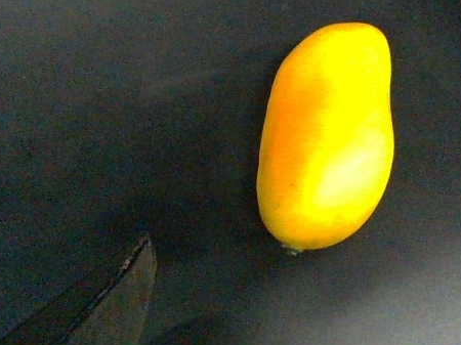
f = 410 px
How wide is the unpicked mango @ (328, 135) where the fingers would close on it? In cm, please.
Looks like 5.8 cm.
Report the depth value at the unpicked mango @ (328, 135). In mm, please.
Looks like 167 mm.
